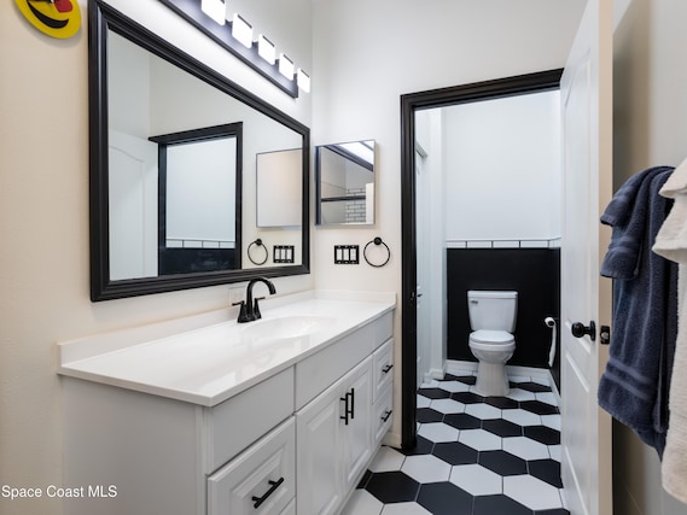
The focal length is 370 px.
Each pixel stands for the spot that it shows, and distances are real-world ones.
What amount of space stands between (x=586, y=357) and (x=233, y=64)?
6.00 feet

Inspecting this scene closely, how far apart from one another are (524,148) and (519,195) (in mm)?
414

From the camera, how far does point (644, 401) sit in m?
0.80

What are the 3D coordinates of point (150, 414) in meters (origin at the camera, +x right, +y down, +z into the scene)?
(-0.46, 0.37, 0.88)

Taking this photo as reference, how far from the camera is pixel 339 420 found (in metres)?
1.45

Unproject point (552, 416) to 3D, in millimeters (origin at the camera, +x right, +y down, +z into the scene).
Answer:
(1408, 1075, 2523)

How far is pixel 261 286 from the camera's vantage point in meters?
1.87

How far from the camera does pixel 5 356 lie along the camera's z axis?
2.93ft

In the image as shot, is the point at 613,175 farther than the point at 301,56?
No

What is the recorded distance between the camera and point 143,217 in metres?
1.26

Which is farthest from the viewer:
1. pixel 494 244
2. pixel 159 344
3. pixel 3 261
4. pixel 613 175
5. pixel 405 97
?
pixel 494 244

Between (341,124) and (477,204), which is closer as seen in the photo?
(341,124)

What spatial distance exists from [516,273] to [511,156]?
1047mm

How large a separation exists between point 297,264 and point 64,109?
1335 millimetres

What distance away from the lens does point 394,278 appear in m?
2.14

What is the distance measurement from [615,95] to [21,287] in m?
2.04

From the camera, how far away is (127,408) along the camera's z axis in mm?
909

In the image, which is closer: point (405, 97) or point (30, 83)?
point (30, 83)

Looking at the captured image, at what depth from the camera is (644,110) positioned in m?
1.18

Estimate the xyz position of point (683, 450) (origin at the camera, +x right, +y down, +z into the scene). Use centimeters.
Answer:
(58, 33, 64)

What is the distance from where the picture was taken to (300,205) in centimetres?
221

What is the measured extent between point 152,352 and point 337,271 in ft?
4.26

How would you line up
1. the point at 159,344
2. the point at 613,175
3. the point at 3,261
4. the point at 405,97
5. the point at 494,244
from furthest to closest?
the point at 494,244, the point at 405,97, the point at 613,175, the point at 159,344, the point at 3,261
